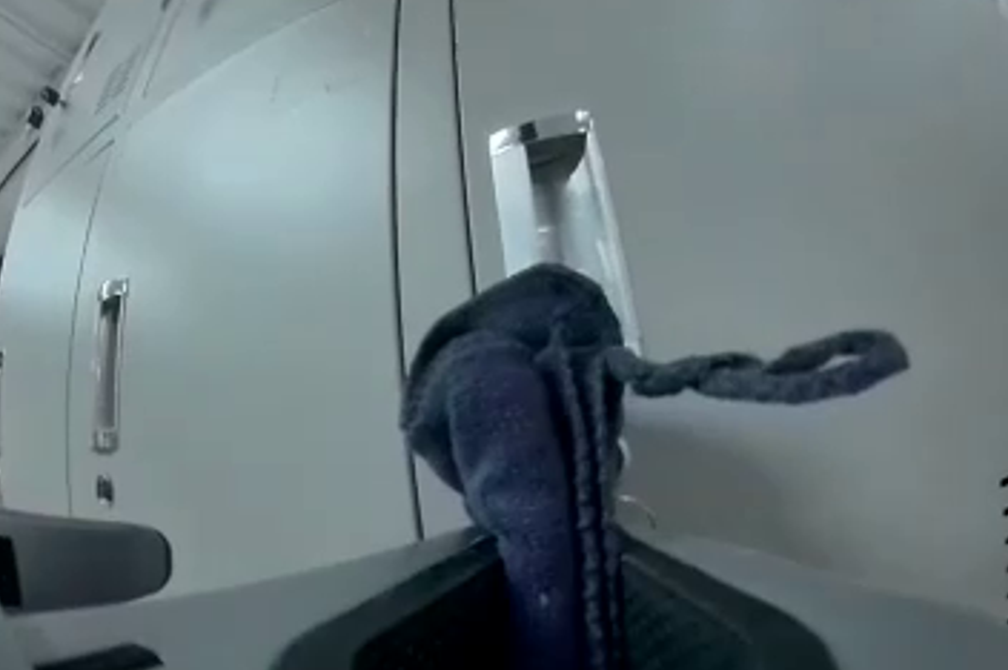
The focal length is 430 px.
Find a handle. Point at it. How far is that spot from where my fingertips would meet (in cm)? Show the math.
Where the fingertips would meet: at (532, 516), depth ≈ 10.7 cm
Handle: at (551, 193), depth ≈ 15.9 cm
Forward = object depth - fingertip depth = 15.9 - 10.7 = 5.2 cm
Right of the fingertips ≈ 0.4 cm
Down from the fingertips ≈ -9.9 cm
Straight-line distance = sqrt(forward^2 + right^2 + down^2) = sqrt(5.2^2 + 0.4^2 + (-9.9)^2) = 11.2 cm
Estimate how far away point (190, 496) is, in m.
0.163
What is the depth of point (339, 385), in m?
0.159
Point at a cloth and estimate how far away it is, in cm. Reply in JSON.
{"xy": [514, 396], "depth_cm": 9.4}
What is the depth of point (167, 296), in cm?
19.3
